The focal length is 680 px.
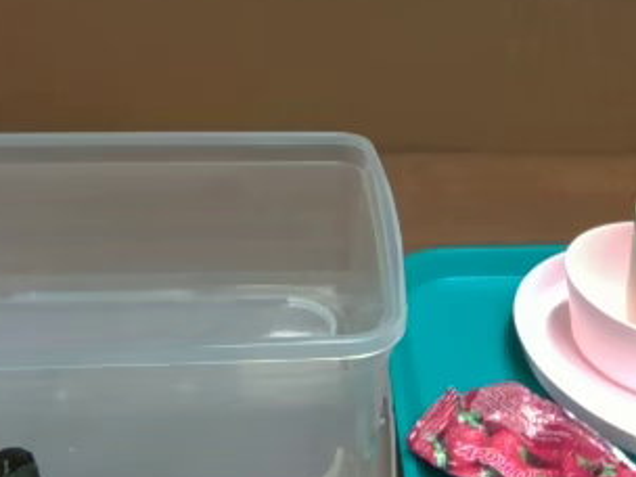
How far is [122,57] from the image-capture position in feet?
1.998

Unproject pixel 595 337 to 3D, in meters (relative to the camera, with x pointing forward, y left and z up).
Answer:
(0.330, -0.139, -0.050)

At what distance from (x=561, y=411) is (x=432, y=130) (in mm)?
371

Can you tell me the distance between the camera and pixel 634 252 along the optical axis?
320mm

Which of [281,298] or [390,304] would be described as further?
[281,298]

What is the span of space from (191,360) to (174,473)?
85 mm

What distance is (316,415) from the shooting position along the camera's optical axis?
265mm

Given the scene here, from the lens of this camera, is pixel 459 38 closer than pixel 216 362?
No

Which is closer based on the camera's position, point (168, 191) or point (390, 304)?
point (390, 304)

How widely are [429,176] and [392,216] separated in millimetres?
300

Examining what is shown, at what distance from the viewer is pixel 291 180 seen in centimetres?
38.0

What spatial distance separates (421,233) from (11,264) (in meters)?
0.272

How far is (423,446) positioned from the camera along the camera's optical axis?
285mm

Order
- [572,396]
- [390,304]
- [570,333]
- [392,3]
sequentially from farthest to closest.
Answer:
[392,3], [570,333], [572,396], [390,304]

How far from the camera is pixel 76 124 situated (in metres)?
0.644

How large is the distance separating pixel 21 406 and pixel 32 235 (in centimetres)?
17.7

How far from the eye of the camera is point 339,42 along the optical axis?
1.928 ft

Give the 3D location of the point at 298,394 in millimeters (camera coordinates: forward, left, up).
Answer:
(249, 7, -57)

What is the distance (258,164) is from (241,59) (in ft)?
0.841

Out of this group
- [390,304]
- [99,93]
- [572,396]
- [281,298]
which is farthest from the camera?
[99,93]

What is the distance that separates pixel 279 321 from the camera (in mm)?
400

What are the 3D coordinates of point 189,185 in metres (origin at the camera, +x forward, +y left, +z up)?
(0.383, 0.070, 0.029)

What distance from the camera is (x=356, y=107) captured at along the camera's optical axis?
2.020ft
